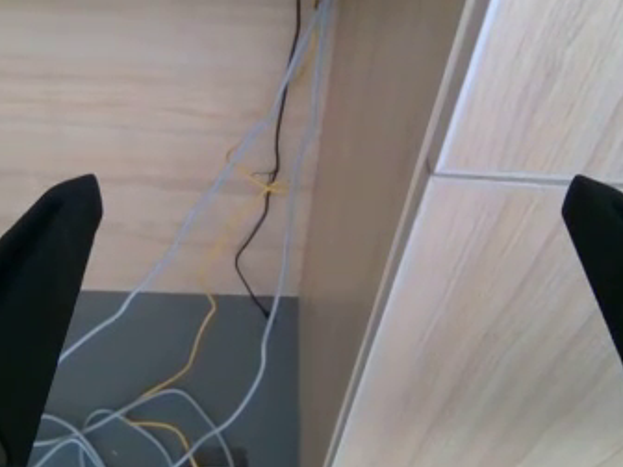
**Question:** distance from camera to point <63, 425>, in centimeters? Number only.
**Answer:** 106.1

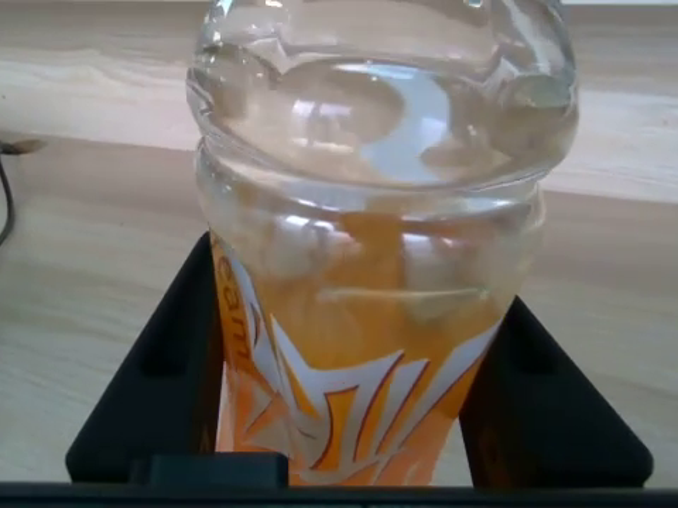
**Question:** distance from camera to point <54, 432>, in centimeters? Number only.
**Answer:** 20.4

